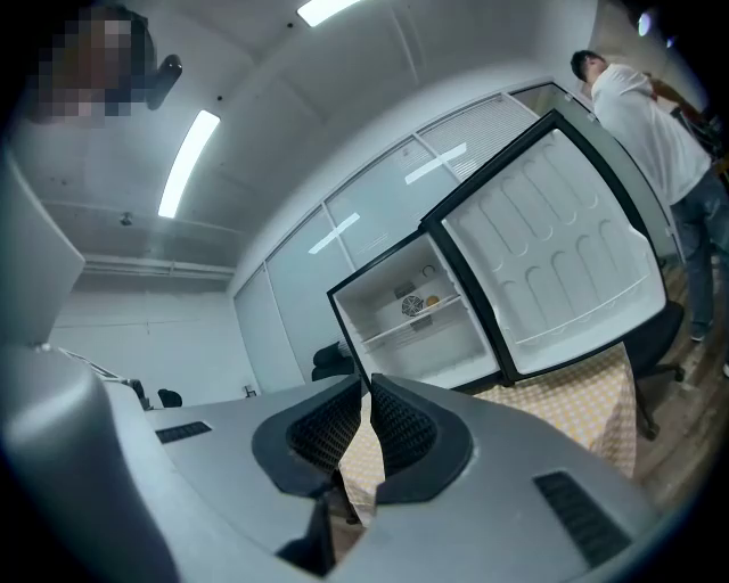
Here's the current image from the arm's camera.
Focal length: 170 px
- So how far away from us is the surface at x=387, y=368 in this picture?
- About 62.5 centimeters
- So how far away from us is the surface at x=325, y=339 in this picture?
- About 156.6 centimeters
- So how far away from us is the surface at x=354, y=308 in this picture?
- About 66.1 centimeters
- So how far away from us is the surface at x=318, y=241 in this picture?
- About 163.0 centimeters
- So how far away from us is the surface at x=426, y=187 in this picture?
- About 118.5 centimeters
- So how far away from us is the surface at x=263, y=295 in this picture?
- About 204.0 centimeters
